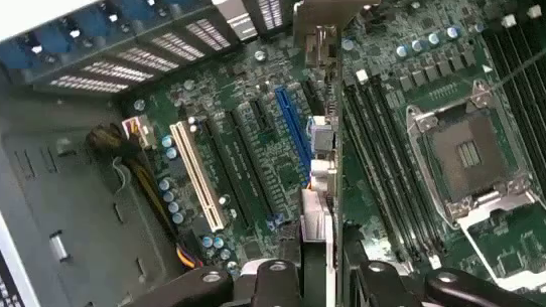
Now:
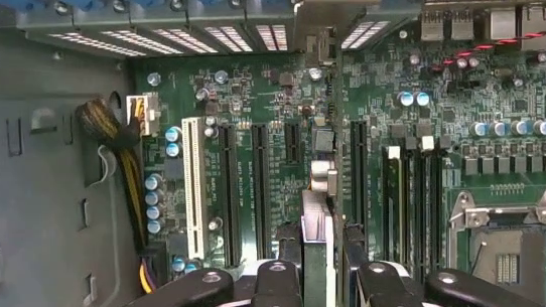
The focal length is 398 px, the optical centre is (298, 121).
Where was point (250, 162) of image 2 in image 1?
[234, 142]
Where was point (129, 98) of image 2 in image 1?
[124, 122]
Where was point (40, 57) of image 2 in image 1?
[49, 104]
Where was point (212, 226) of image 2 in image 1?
[222, 202]
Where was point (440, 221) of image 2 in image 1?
[400, 136]
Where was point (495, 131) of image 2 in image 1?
[413, 49]
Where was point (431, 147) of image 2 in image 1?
[365, 77]
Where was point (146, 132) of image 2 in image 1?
[145, 144]
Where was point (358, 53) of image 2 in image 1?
[287, 29]
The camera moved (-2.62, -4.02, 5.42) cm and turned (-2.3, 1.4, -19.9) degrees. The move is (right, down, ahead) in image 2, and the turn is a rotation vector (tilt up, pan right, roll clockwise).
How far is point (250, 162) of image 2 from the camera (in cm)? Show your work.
In image 1: (234, 142)
Lens distortion: small
Without the rotation = (234, 142) rotated by (2.3, -1.4, 19.9) degrees = (224, 102)
Parallax in y = 102 − 162 = -60 px
Pixels from centre = 102 − 121 = -19 px
Depth = (focal length × move down − pixels from centre × move ahead) / parallax = (398 × (-4.02) − (-19) × 5.42) / (-60) = (-1599.96 − (-102.98)) / (-60) = -1496.98 / (-60) = 24.9 cm
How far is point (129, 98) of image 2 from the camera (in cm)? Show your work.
In image 1: (124, 122)
Lens distortion: small
Without the rotation = (124, 122) rotated by (2.3, -1.4, 19.9) degrees = (125, 44)
Parallax in y = 44 − 98 = -54 px
Pixels from centre = 44 − 121 = -77 px
Depth = (focal length × move down − pixels from centre × move ahead) / parallax = (398 × (-4.02) − (-77) × 5.42) / (-54) = (-1599.96 − (-417.34)) / (-54) = -1182.62 / (-54) = 21.9 cm
